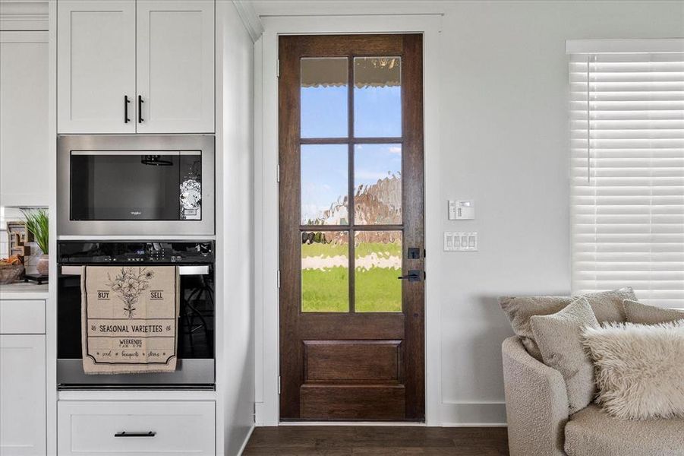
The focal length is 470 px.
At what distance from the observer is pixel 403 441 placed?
2.63 metres

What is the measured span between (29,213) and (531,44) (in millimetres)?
3107

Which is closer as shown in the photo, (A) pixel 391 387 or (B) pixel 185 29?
(B) pixel 185 29

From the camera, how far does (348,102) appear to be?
2.90m

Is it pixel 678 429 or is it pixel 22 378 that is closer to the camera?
pixel 678 429

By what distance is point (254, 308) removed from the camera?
2.86 meters

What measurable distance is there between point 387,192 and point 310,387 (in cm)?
127

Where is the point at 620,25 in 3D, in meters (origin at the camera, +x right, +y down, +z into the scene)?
(1.64, -1.19, 2.80)

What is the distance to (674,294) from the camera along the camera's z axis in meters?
2.82

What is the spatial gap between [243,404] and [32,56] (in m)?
2.14

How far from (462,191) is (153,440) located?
2086 millimetres

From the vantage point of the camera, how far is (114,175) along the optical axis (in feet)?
7.24

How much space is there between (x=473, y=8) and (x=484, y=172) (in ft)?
3.19

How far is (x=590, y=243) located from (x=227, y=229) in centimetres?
210

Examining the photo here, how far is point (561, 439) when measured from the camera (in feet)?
6.27

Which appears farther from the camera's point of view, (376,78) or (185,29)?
(376,78)

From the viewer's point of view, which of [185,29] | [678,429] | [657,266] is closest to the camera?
[678,429]

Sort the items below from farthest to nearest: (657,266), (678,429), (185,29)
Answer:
(657,266) → (185,29) → (678,429)

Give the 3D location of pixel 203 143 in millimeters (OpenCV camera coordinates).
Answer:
(-638, -391, 2193)

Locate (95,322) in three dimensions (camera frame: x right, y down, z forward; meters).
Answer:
(-1.11, 0.43, 2.14)

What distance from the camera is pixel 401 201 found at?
2.88 meters

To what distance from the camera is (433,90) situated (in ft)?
9.30

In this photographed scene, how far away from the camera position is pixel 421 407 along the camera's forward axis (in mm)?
2865
